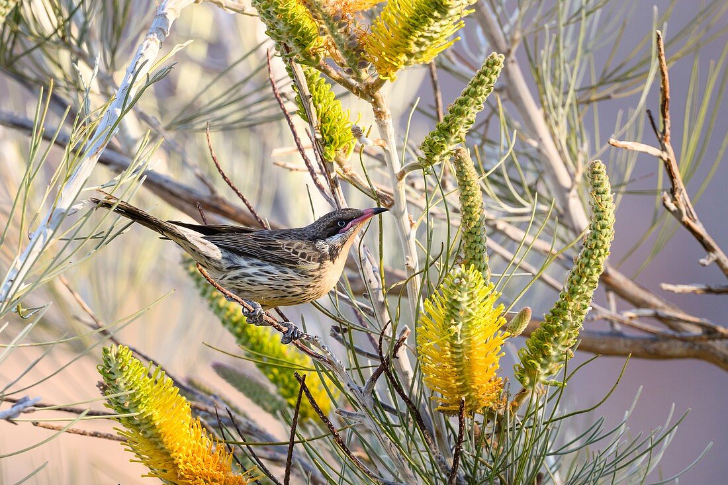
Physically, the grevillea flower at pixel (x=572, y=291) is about 7 inches in length.
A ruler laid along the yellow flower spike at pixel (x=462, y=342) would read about 4 inches.
